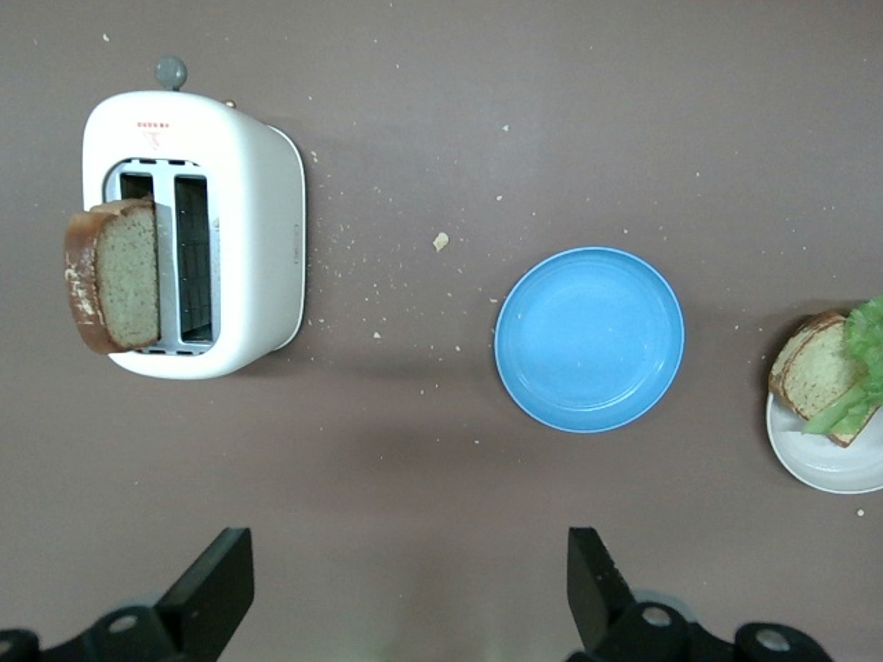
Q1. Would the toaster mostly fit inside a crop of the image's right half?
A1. No.

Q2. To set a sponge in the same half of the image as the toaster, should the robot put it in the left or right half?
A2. Left.

